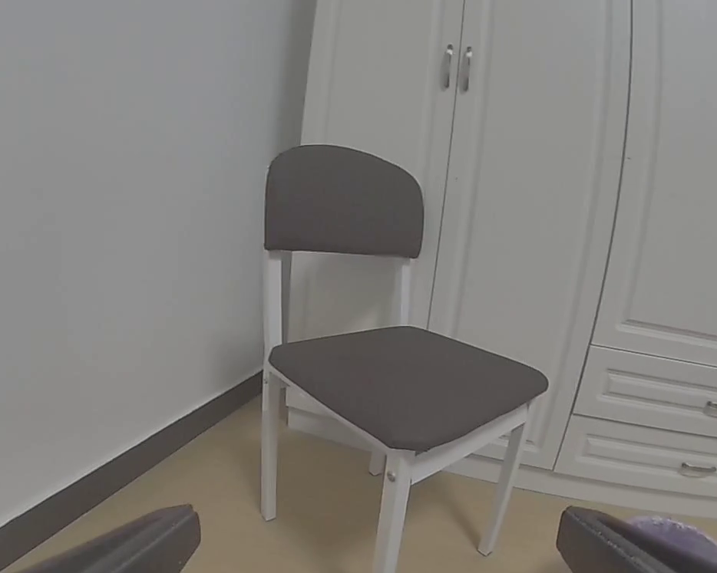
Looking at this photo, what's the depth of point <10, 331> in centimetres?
About 57.9 centimetres from the camera.
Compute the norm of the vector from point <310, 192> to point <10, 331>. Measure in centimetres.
Best guess: 60.6 centimetres.
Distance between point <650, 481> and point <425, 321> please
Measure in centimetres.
It's about 76.0 centimetres.
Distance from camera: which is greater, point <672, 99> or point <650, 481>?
Looks like point <650, 481>.
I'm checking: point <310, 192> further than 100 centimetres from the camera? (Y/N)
N
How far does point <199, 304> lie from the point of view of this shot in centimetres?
107.4 centimetres or so.
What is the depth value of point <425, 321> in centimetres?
The depth is 99.5 centimetres.
